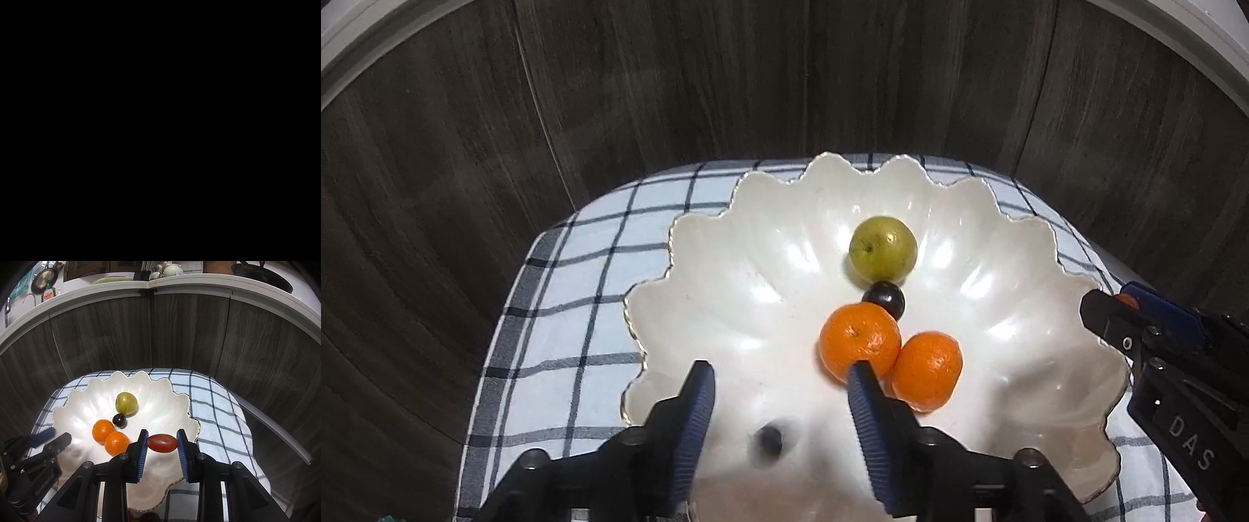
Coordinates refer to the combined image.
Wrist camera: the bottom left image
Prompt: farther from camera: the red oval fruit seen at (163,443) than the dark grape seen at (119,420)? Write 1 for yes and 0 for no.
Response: 0

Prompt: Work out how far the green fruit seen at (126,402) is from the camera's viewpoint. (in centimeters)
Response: 23.6 cm.

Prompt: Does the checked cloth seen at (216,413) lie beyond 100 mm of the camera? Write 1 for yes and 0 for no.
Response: 1

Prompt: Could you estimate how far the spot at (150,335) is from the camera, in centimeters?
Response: 58.1 cm, roughly.

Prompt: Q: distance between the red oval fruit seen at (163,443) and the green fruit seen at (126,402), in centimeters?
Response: 15.1 cm

